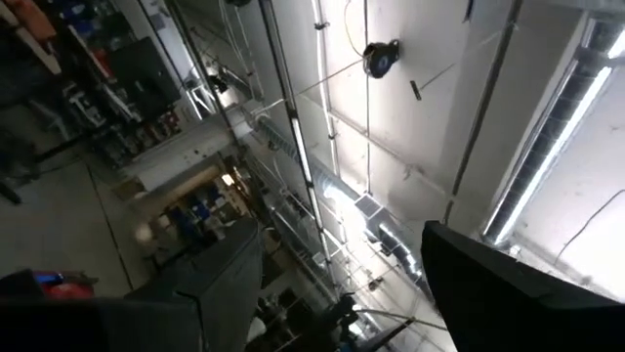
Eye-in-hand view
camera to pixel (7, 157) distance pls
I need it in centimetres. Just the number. 256
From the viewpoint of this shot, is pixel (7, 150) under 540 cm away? yes
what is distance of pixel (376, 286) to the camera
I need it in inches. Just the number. 210
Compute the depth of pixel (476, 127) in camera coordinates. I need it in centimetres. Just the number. 258
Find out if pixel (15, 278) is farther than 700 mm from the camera yes
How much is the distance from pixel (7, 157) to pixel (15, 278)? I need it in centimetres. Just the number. 192
